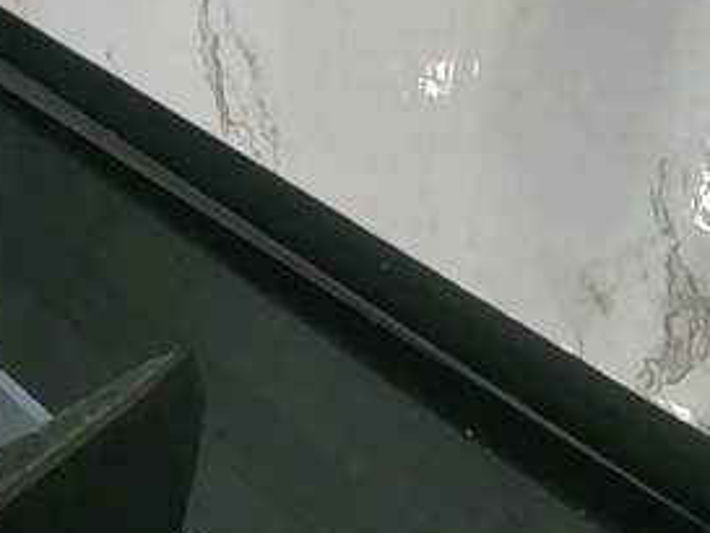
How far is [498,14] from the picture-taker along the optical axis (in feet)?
0.694

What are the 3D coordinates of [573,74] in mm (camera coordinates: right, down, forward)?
(45, -39, 203)

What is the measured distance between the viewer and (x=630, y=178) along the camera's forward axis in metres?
0.201

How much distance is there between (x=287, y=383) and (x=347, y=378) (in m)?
0.026

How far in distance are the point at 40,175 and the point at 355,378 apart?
5.92 inches

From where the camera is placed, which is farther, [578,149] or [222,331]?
[222,331]

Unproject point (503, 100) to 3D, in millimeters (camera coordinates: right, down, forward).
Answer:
(32, -36, 217)

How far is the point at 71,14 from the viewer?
327 millimetres

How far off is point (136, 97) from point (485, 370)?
141mm

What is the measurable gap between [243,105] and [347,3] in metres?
0.052

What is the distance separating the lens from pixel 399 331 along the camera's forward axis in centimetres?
27.2

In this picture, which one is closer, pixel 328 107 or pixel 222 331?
pixel 328 107

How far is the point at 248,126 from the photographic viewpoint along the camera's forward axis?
0.927 feet

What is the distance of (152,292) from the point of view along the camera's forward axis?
0.337m

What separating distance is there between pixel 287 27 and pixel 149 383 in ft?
0.474

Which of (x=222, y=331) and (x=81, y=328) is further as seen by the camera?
(x=81, y=328)

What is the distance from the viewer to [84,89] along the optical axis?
1.117ft

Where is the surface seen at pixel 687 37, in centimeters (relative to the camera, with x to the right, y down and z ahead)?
(6.2, -4.3, 18.2)

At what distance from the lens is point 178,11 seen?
28.8cm

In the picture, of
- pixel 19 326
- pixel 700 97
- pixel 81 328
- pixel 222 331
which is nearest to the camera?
pixel 700 97

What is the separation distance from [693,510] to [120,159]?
0.686 feet

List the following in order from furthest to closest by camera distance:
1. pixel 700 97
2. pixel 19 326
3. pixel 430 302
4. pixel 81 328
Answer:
pixel 19 326
pixel 81 328
pixel 430 302
pixel 700 97

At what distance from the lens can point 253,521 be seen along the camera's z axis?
33.3 cm
